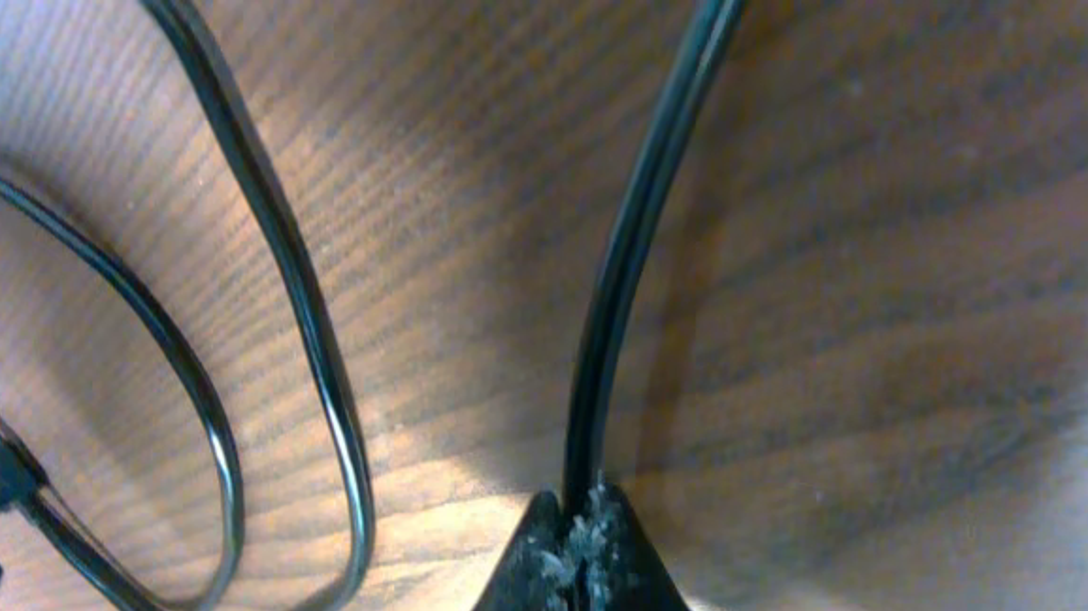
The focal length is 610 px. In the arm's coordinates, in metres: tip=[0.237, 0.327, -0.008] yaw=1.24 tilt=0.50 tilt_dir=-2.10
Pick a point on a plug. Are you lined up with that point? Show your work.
Plug: at (6, 472)
Where the gripper would land: (588, 537)
Error right in the picture: about -0.217 m
Error up in the picture: about -0.047 m (as if seen from straight overhead; perspective puts the point's pixel above the landing spot)
Picture right, in the arm's axes = (cos(yaw), sin(yaw)) = (cos(1.24), sin(1.24)) = (0.325, 0.946)
Picture up, in the arm's axes = (-sin(yaw), cos(yaw)) = (-0.946, 0.325)
Move = error right * picture right + error up * picture up = -0.217 * (0.325, 0.946) + (-0.047) * (-0.946, 0.325) = (-0.026, -0.221) m
Target = tip + move = (0.237, 0.327) + (-0.026, -0.221) = (0.211, 0.106) m
Distance to move = sqrt((-0.026)^2 + (-0.221)^2) = 0.223 m
Lined up (within 0.02 m)? 0.223 >= 0.02, so no
